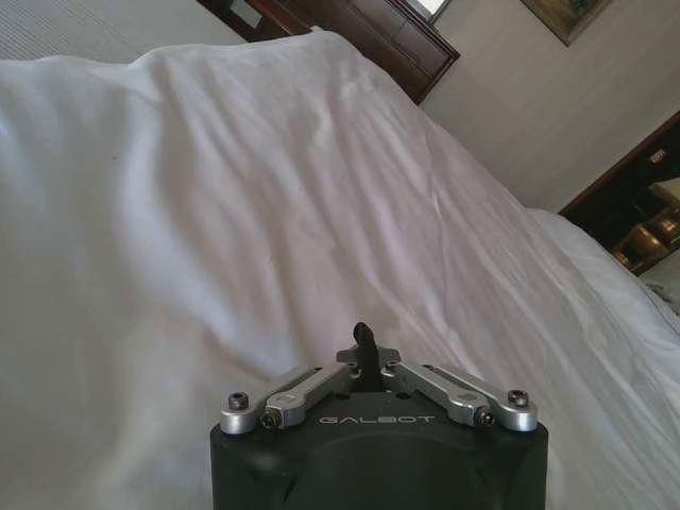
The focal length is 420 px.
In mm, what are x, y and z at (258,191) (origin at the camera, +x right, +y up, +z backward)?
(-63, 53, -321)

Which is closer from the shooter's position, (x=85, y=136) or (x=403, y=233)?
(x=85, y=136)

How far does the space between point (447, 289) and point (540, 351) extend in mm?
176

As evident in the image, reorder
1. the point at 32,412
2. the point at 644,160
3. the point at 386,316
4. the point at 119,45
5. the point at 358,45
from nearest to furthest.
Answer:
1. the point at 32,412
2. the point at 386,316
3. the point at 119,45
4. the point at 358,45
5. the point at 644,160

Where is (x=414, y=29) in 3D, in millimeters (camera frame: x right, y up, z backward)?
(463, 1463, -2630)

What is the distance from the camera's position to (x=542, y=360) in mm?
499

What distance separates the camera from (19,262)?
0.160 m

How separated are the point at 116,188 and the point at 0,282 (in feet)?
0.277

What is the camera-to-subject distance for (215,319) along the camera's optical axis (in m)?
0.208

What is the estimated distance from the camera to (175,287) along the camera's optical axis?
0.677ft

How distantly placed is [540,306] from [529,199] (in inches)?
126.27

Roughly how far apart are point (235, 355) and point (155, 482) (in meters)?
0.066

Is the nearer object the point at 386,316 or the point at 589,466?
the point at 386,316

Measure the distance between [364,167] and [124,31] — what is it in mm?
600

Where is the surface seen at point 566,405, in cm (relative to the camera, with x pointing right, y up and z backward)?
(25.0, -16.1, -46.1)

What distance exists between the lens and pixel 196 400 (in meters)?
0.173

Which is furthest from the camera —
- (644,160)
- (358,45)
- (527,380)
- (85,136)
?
(644,160)

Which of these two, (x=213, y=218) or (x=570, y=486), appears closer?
(x=213, y=218)

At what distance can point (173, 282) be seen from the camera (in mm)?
208

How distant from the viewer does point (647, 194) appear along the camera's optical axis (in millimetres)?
3123

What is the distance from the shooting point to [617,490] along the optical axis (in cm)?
38.8

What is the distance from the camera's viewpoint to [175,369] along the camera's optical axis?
0.584 ft

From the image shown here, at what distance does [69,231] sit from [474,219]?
67.6cm
